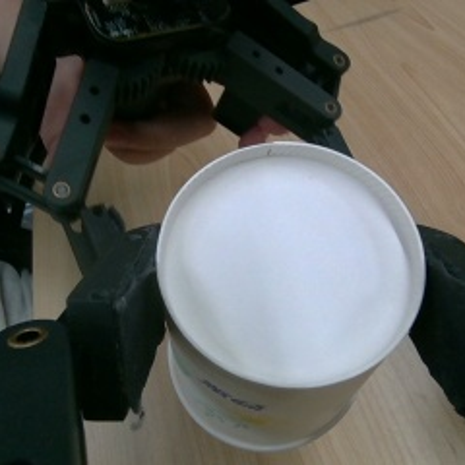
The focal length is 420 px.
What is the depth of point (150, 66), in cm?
14.1
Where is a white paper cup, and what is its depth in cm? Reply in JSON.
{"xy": [291, 256], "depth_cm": 8.8}
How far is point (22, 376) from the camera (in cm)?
6.0
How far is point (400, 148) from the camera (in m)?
0.32
